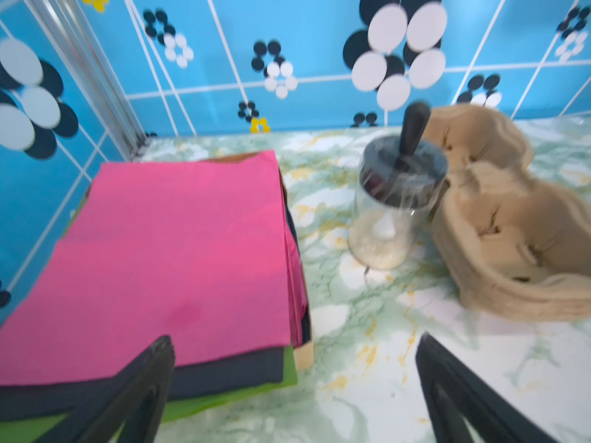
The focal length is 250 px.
[request] what is distance of pixel (338, 318) to the camera
[cm] Return JSON.
[reply] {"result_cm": 23.2}
[request] Estimate the true distance between pixel (181, 350) and pixel (552, 278). [cm] Return JSON.
[reply] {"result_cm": 24.5}
[request] Could you estimate how far pixel (552, 278) is from the camera? [cm] Return JSON.
[reply] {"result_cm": 16.6}
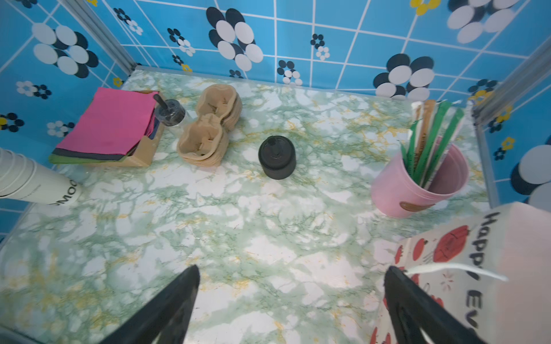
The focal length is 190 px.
[request] what is distance of pixel (259, 172) to the camera
[cm] Return JSON.
[reply] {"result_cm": 49.7}
[request] Estimate the true distance between pixel (371, 90) and pixel (263, 17). [cm] Return JSON.
[reply] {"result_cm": 36.1}
[request] Could you estimate how far pixel (263, 17) is from the camera? [cm] Return JSON.
[reply] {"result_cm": 49.4}
